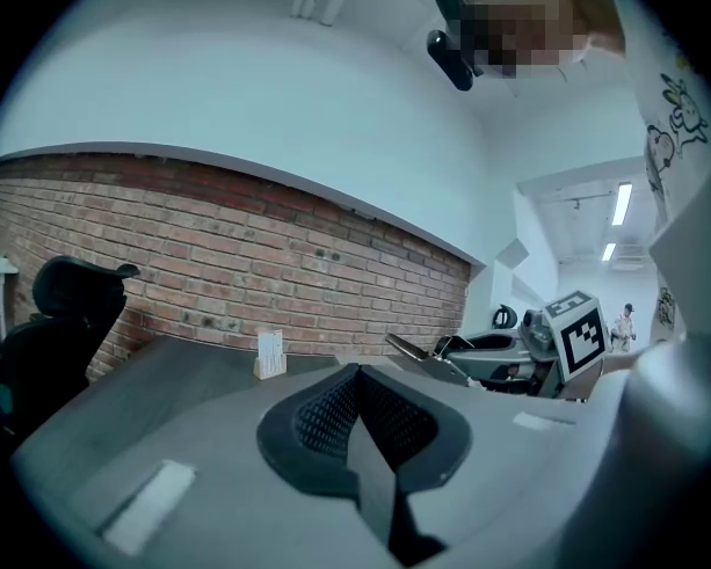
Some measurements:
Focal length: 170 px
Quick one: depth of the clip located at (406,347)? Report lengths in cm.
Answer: 24.1
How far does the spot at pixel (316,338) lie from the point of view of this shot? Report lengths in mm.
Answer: 725
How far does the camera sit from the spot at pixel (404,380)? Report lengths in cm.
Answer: 8.4
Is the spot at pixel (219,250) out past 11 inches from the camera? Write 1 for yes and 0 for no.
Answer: 1
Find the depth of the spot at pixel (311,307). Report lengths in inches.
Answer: 28.0
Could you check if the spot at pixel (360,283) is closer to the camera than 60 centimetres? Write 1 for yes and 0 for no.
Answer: 0
